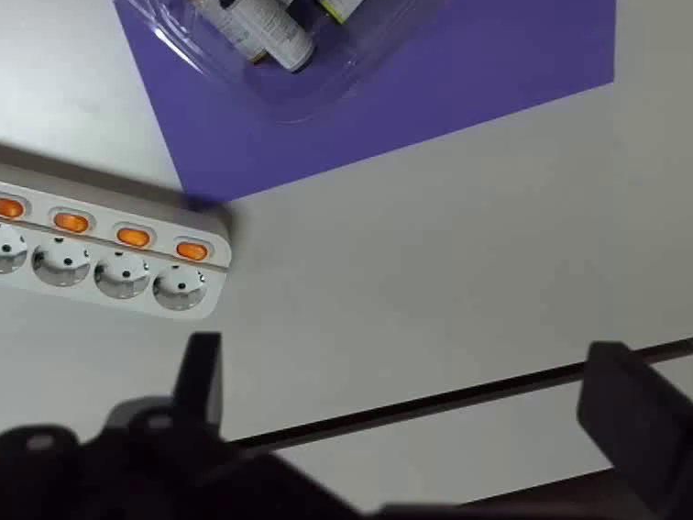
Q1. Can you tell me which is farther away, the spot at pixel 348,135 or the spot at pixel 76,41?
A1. The spot at pixel 348,135

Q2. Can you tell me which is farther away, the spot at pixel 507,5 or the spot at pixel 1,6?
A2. The spot at pixel 507,5

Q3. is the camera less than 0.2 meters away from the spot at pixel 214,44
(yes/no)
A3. No

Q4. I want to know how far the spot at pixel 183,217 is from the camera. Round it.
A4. 0.47 meters

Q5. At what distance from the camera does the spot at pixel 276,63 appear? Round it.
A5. 0.45 meters

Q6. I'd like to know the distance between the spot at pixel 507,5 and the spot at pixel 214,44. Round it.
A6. 0.20 meters

